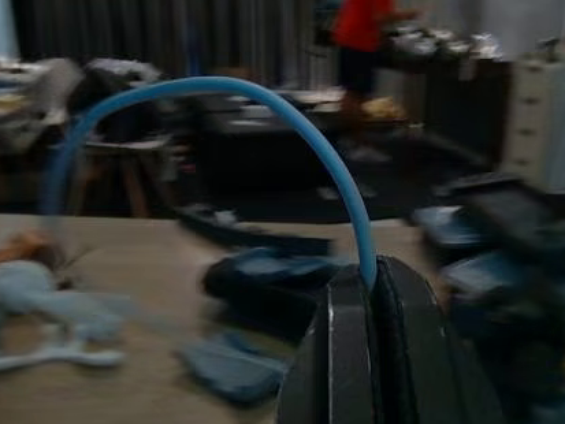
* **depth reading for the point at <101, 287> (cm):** 55.2
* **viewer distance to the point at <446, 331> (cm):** 8.2
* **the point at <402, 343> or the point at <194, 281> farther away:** point at <194, 281>
